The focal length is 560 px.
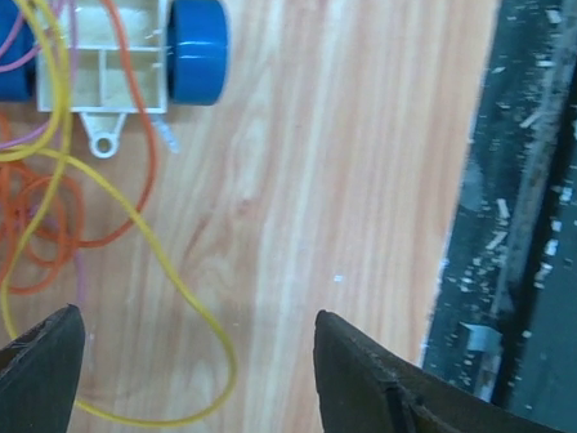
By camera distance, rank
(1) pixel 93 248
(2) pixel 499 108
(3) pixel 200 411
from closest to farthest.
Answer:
(1) pixel 93 248, (3) pixel 200 411, (2) pixel 499 108

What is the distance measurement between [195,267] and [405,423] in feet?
0.338

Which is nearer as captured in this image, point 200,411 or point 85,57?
point 85,57

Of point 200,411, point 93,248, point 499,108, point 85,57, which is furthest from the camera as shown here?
point 499,108

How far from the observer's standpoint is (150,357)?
17.6 centimetres

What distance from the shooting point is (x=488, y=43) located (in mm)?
193

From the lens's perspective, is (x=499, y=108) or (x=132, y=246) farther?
(x=499, y=108)

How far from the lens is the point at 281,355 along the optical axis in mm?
191

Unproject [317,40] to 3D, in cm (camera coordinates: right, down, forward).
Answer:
(0.8, -5.3, 17.6)

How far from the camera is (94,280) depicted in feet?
0.544

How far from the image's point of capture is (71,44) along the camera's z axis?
13.1 cm

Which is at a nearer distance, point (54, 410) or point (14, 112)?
point (54, 410)

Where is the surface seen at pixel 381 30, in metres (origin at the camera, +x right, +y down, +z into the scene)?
(0.027, -0.057, 0.182)

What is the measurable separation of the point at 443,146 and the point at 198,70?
9.3cm

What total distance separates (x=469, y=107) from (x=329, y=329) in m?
0.101

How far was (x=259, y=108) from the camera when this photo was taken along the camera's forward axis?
17.4cm

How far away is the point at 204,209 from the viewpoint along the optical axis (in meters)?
0.173

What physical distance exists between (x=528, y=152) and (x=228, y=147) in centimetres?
11.1

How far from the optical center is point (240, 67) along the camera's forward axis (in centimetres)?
17.0

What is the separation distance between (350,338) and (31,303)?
3.95 inches

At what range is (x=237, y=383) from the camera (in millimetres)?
188

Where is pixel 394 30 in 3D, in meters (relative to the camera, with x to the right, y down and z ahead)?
(0.032, -0.057, 0.183)

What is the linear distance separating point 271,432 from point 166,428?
38mm
